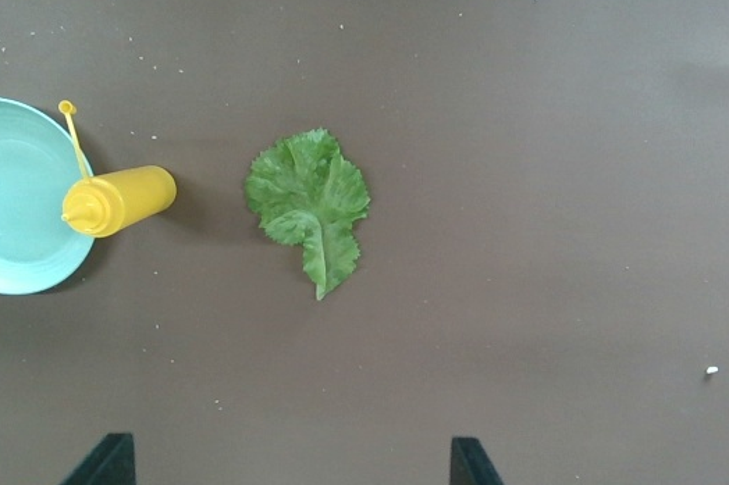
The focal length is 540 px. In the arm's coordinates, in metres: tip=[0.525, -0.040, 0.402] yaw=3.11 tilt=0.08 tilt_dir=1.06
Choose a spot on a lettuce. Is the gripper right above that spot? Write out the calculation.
Lettuce: pixel (309, 203)
Where the gripper would land: (333, 240)
Offset right in the picture ~ -0.023 m
Offset up in the picture ~ 0.037 m
Picture right, in the arm's axes = (cos(yaw), sin(yaw)) = (cos(3.11), sin(3.11)) = (-1.000, 0.032)
Picture up, in the arm's axes = (-sin(yaw), cos(yaw)) = (-0.032, -1.000)
Move = offset right * picture right + offset up * picture up = -0.023 * (-1.000, 0.032) + 0.037 * (-0.032, -1.000) = (0.022, -0.038) m
New position = tip + move = (0.525, -0.040) + (0.022, -0.038) = (0.547, -0.078) m
Distance to move = sqrt(0.022**2 + (-0.038)**2) = 0.044 m
Lined up (within 0.02 m)? 0.044 >= 0.02, so no
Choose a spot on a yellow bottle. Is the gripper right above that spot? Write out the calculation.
Yellow bottle: pixel (117, 200)
Where the gripper would land: (333, 240)
Offset right in the picture ~ -0.164 m
Offset up in the picture ~ 0.054 m
Picture right, in the arm's axes = (cos(yaw), sin(yaw)) = (cos(3.11), sin(3.11)) = (-1.000, 0.032)
Picture up, in the arm's axes = (-sin(yaw), cos(yaw)) = (-0.032, -1.000)
Move = offset right * picture right + offset up * picture up = -0.164 * (-1.000, 0.032) + 0.054 * (-0.032, -1.000) = (0.162, -0.059) m
New position = tip + move = (0.525, -0.040) + (0.162, -0.059) = (0.687, -0.099) m
Distance to move = sqrt(0.162**2 + (-0.059)**2) = 0.172 m
Lined up (within 0.02 m)? 0.172 >= 0.02, so no
